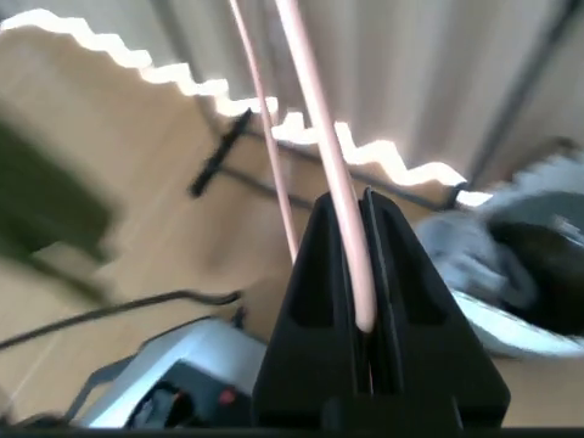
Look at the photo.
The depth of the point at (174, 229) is 1.294 metres.
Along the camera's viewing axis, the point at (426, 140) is 1.089 metres out.
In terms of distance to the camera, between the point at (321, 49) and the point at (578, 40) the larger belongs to the point at (321, 49).
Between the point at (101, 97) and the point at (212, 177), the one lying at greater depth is the point at (101, 97).
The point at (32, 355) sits 1.196 metres from the camera.
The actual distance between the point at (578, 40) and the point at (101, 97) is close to 1.514 metres.
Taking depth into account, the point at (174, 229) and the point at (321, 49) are 0.709 metres apart.
